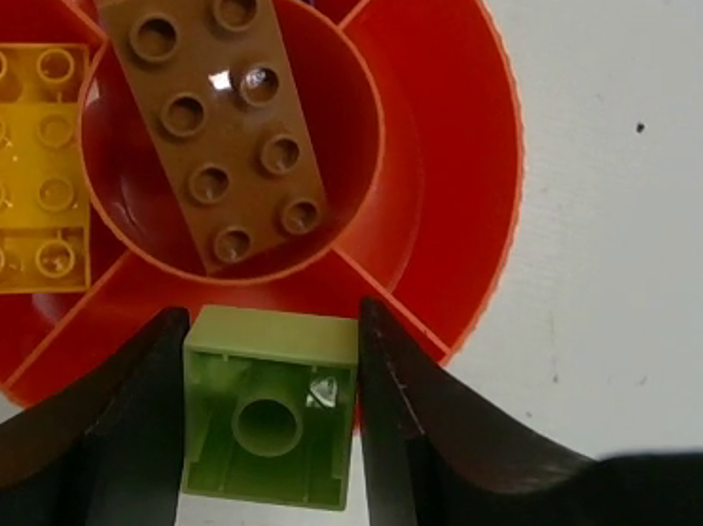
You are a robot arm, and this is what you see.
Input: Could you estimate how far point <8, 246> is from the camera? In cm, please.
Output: Approximately 17.3 cm
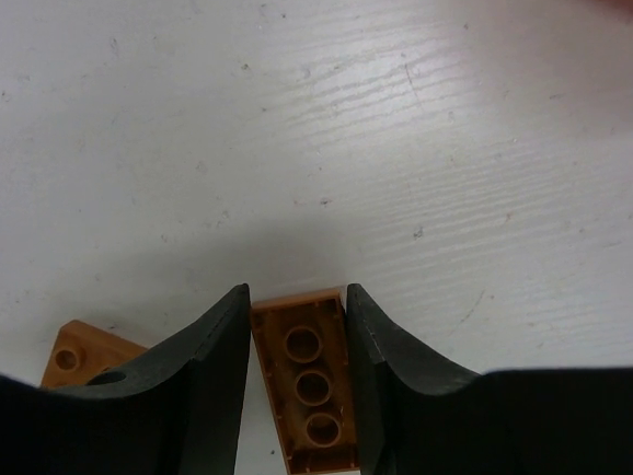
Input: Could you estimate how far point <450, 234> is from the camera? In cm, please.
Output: Approximately 15.3 cm
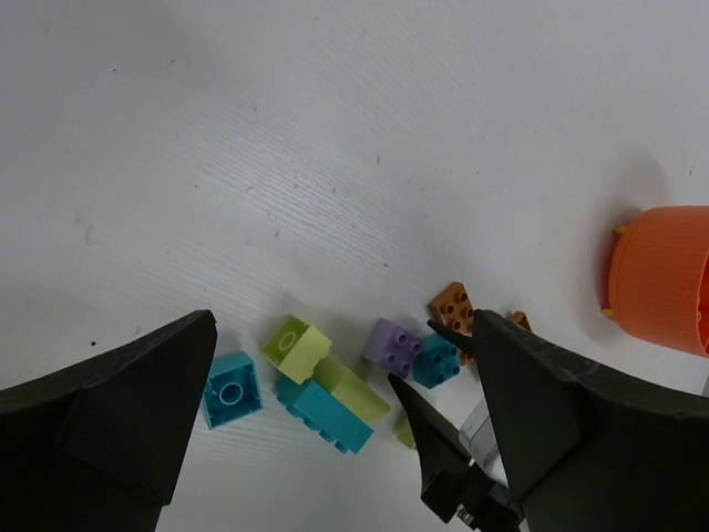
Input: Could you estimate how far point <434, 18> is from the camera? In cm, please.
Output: Approximately 30.3 cm
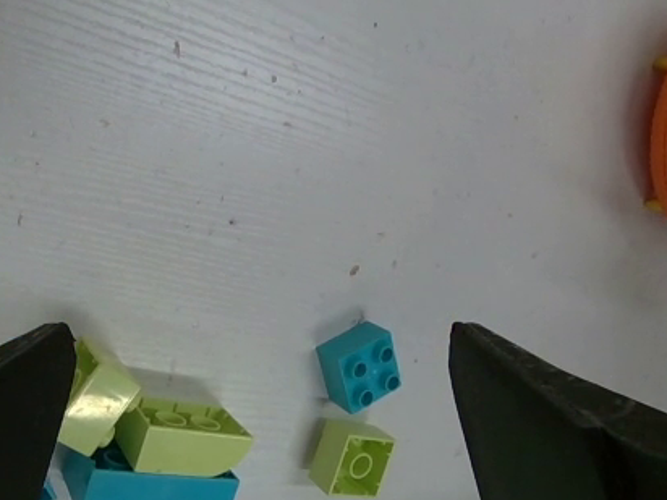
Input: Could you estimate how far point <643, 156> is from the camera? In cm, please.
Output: Approximately 42.0 cm
